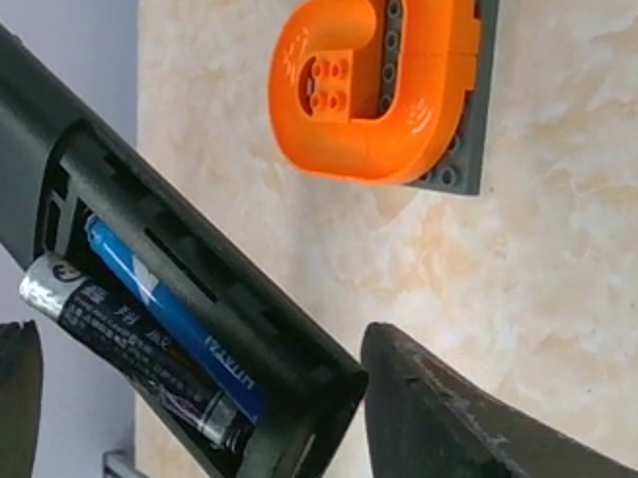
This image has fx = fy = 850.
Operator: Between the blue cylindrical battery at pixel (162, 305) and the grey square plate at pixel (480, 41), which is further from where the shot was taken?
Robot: The grey square plate.
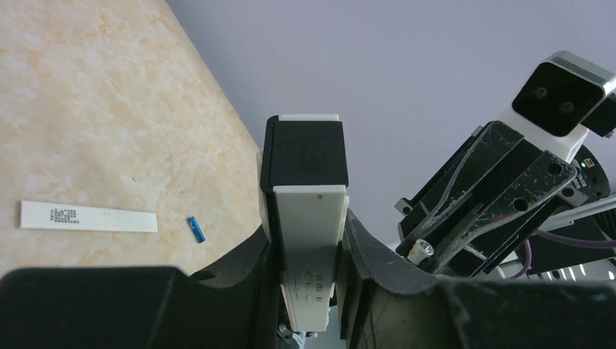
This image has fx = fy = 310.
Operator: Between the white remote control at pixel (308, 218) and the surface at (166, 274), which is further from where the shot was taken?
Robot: The white remote control at pixel (308, 218).
